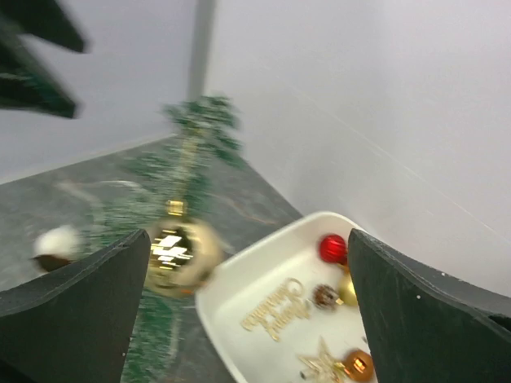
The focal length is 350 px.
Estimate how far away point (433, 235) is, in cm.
56.6
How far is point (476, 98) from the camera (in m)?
0.458
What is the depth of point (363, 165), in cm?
62.2
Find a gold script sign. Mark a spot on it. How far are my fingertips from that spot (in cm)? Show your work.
Where the fingertips would meet: pixel (248, 237), depth ≈ 14.9 cm
Gold script sign: pixel (275, 305), depth ≈ 59.8 cm
Ahead = object depth − fingertip depth = 59.8 − 14.9 = 44.9 cm
Right of the fingertips ≈ 4.3 cm
Down from the fingertips ≈ 16.8 cm
Total distance = √(ahead² + right² + down²) = √(44.9² + 4.3² + 16.8²) = 48.1 cm
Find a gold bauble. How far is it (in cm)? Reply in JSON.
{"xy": [178, 255], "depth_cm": 22.6}
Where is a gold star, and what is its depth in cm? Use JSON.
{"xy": [321, 367], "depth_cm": 53.5}
